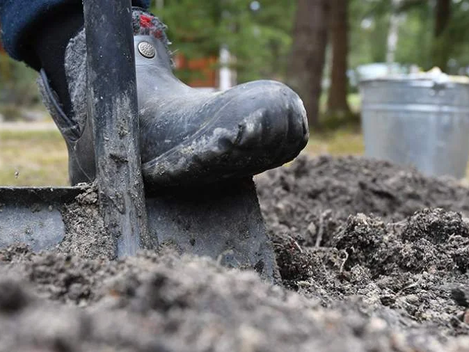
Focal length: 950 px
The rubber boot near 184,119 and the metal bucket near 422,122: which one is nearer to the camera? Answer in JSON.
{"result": "rubber boot"}

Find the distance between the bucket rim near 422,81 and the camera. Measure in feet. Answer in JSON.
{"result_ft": 7.2}

